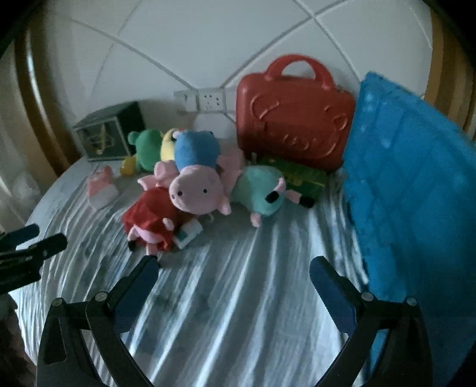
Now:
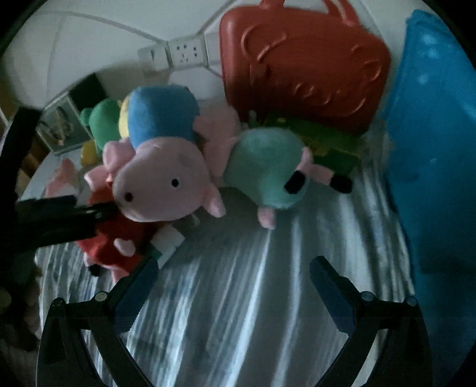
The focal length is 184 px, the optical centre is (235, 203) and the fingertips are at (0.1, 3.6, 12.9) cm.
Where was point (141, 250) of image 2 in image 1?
[175, 231]
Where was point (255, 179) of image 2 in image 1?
[250, 195]
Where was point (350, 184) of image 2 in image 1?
[313, 202]
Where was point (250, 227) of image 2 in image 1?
[245, 226]
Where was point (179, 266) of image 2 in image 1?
[196, 247]
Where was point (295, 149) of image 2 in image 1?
[275, 178]
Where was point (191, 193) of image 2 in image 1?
[213, 198]
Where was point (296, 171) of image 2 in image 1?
[274, 191]
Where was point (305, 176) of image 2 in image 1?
[279, 194]
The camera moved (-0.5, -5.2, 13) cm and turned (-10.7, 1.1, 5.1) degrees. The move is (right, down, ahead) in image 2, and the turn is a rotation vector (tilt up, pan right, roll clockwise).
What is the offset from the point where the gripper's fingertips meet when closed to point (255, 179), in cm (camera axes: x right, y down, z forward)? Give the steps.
In image 1: (250, 195)
Lens distortion: small
Corrected for the turn = (250, 195) rotated by (10.7, -1.1, -5.1) degrees = (244, 159)
Parallax in y = 159 - 179 = -20 px
Pixels from centre = 159 - 203 = -44 px
Depth = (focal length * move down - pixels from centre * move ahead) / parallax = (184 * (-5.2) - (-44) * 13) / (-20) = (-956.8 - (-572)) / (-20) = -384.8 / (-20) = 19.2 cm
Right of the camera = (x - centre x) * depth / focal length = (255 - 235) * 19.2 / 184 = 2.1 cm
Down from the camera = (y - centre y) * depth / focal length = (179 - 203) * 19.2 / 184 = -2.5 cm
From the fingertips = (right, down, depth) - fingertips = (2.1, -2.5, 19.2) - (0.1, 3.6, 12.9) = (2.0, -6.1, 6.3) cm
Between the fingers? no
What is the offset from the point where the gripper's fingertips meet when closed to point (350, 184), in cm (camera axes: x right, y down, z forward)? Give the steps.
In image 1: (313, 202)
Lens distortion: too large to triangulate
Depth by eye: about 20.4 cm
Right of the camera: about 15.0 cm
Down from the camera: about -2.5 cm
From the fingertips = (right, down, depth) - fingertips = (15.0, -2.5, 20.4) - (0.1, 3.6, 12.9) = (14.9, -6.1, 7.5) cm
Between the fingers? no
